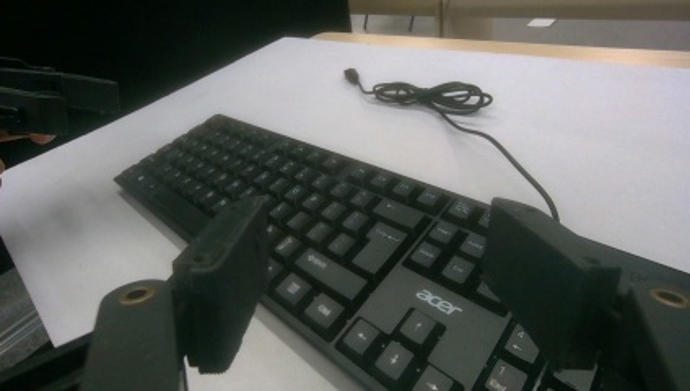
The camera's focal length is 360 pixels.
Question: Say the depth of the surface at 275,201.
Answer: roughly 256 mm

Question: Need to know if the Acer badge is further from the camera than the surface at 435,103. (yes/no)
Answer: no

Question: Tell me how far into the scene the surface at 38,259 sits, measured from the camera.
Answer: roughly 288 mm

